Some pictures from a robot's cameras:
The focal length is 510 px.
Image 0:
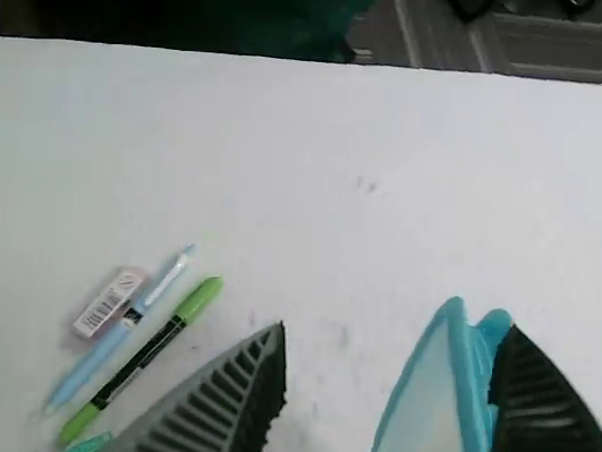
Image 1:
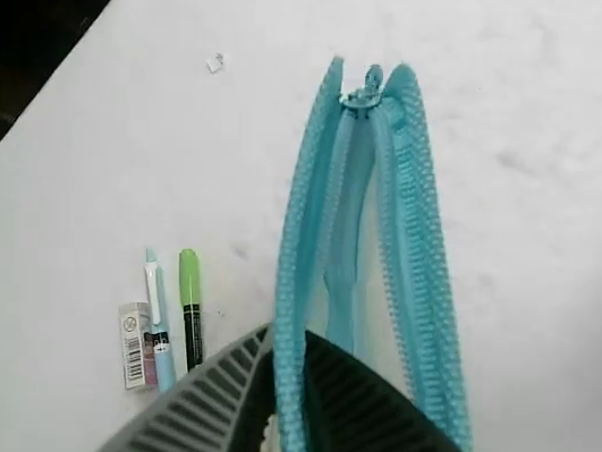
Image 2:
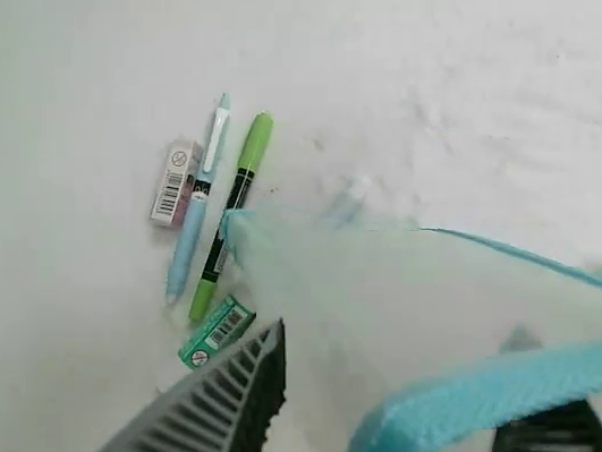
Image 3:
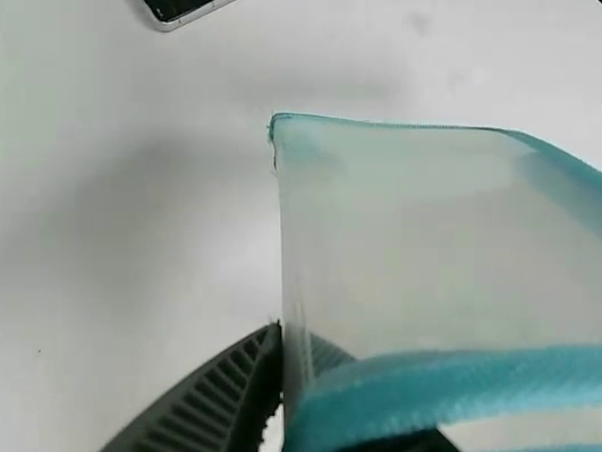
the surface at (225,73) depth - 0.375 m
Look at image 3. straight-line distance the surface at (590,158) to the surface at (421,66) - 0.146 m
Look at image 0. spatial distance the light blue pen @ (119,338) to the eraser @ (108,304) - 0.024 m
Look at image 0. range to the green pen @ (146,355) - 0.340 m
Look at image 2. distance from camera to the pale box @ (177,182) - 0.330 m
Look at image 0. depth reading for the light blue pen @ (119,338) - 0.345 m
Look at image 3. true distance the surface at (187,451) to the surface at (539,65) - 0.414 m
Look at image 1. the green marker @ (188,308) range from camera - 0.352 m
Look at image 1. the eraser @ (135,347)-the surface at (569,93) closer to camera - the surface at (569,93)
